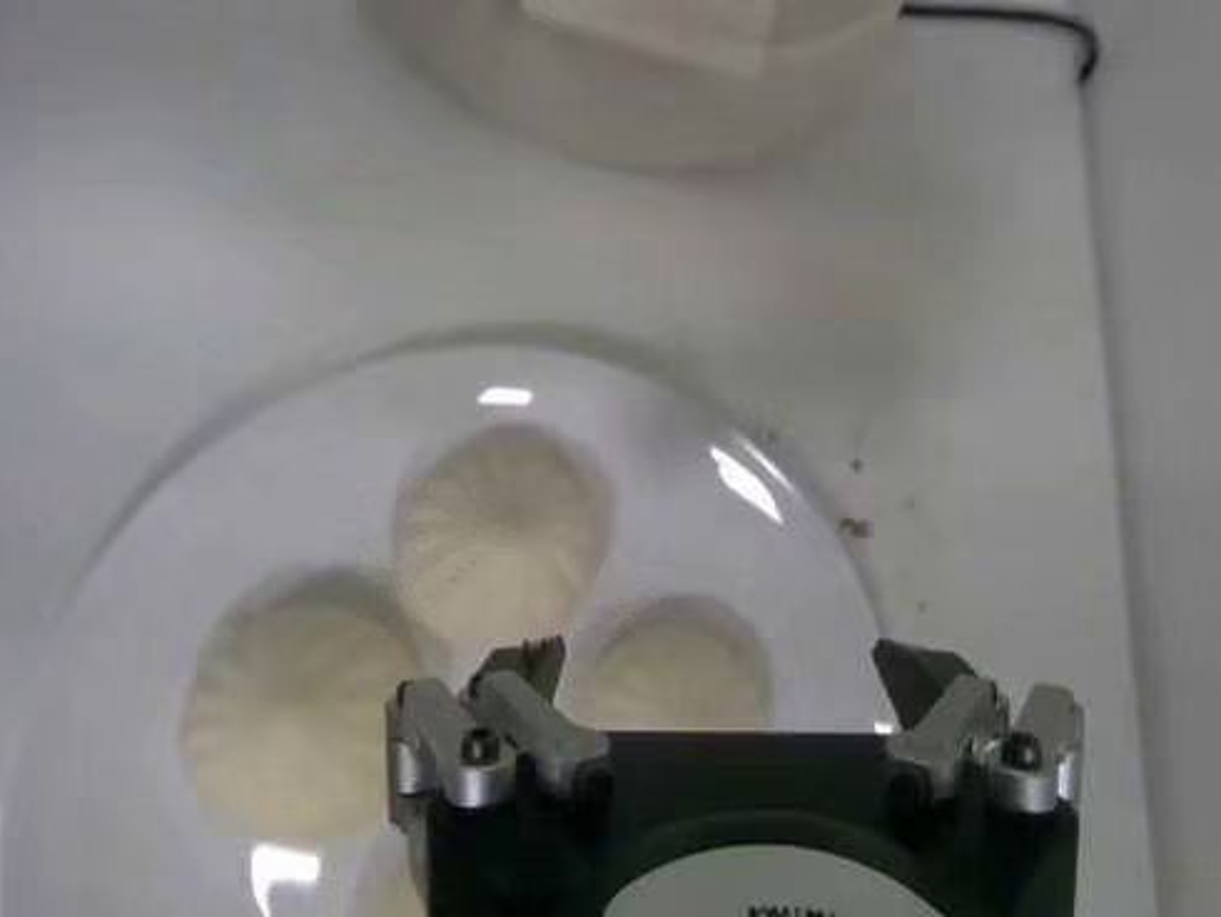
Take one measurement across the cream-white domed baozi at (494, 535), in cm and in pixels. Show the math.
Physical span ~ 7.5 cm
Opposite edges: (398, 546), (596, 525)
Span in the image = sqrt((596 - 398)**2 + (546 - 525)**2) = 199 px
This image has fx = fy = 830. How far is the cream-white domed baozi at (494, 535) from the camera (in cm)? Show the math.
Depth = focal length * physical span / span in the image = 830 * 7.5 / 199 = 31.3 cm
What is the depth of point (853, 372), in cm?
39.8
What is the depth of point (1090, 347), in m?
0.437
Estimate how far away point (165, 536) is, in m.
0.289
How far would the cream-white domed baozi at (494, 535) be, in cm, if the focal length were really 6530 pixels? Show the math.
Depth = focal length * physical span / span in the image = 6530 * 7.5 / 199 = 246.1 cm
